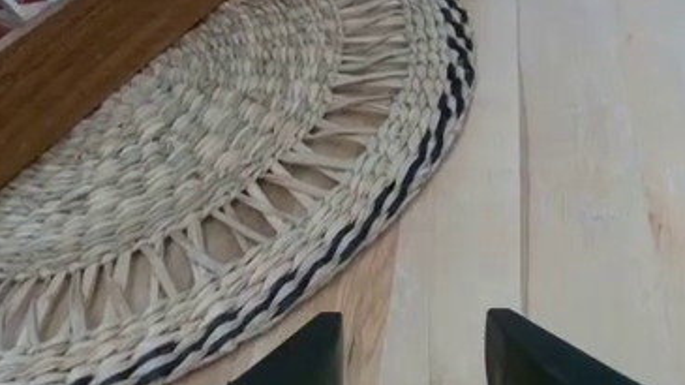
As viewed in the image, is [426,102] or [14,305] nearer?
[14,305]

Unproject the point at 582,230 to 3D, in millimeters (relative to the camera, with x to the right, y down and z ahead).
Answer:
(84, 13, 209)

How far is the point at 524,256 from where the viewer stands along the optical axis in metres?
0.206

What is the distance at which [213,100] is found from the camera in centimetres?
29.7

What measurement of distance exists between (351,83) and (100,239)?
0.424 ft

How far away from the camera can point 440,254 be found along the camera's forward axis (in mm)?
214

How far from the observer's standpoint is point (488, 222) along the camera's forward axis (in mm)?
219

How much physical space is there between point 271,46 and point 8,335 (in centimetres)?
18.2

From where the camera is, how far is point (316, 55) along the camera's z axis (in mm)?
307

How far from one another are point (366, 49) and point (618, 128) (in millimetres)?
123

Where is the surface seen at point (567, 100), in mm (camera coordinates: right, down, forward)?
(95, -38, 256)

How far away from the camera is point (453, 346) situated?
18.8 centimetres

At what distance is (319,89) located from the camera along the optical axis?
0.287 m

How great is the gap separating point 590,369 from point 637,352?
11.4 cm

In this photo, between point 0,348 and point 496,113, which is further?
point 496,113

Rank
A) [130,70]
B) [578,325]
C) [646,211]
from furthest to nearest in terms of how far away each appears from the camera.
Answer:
[130,70] > [646,211] > [578,325]

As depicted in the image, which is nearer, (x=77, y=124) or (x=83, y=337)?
(x=83, y=337)

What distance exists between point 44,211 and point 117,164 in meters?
0.037

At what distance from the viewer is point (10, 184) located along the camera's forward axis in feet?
0.934

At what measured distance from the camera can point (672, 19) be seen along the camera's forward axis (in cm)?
27.9

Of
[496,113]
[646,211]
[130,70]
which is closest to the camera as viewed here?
[646,211]

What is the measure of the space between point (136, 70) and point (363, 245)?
17.5 centimetres

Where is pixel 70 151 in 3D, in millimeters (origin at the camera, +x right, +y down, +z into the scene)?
(-129, -19, 294)
